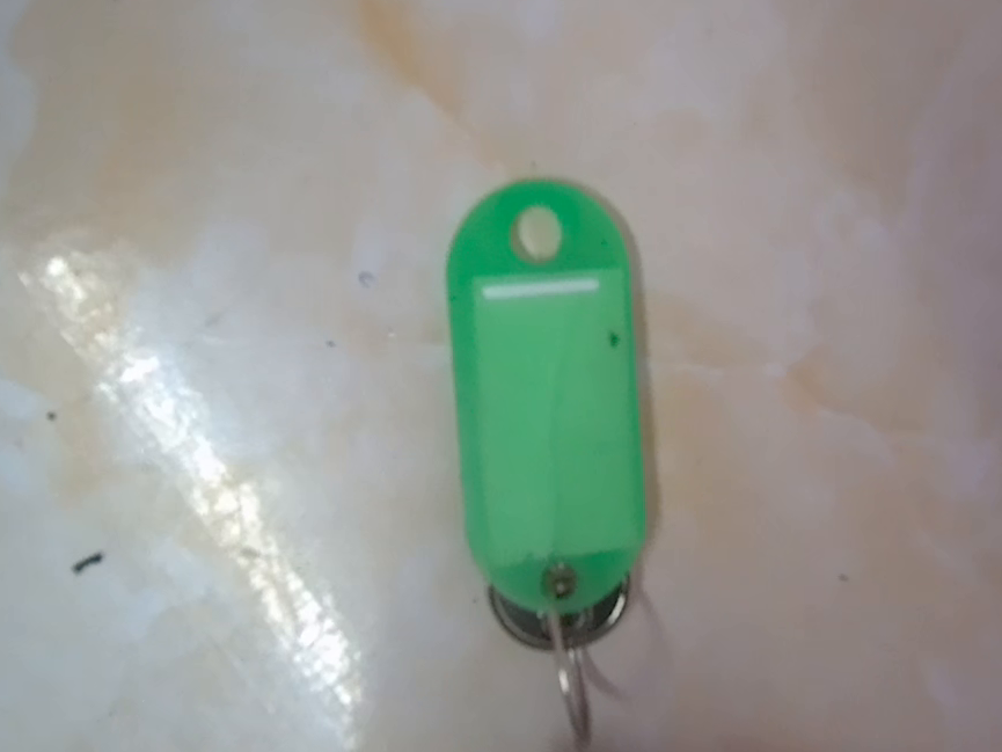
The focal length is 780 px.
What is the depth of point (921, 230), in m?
0.096
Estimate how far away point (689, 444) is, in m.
0.099
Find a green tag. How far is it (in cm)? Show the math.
Position in the image: (535, 296)
Endpoints: (457, 403), (638, 389)
Size in the image = √((638 − 457)² + (403 − 389)²) = 182 px
Physical size ≈ 2.1 cm
Distance = focal length × physical size / size in the image = 780 × 2.1 / 182 = 9.0 cm
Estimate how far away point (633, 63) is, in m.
0.092
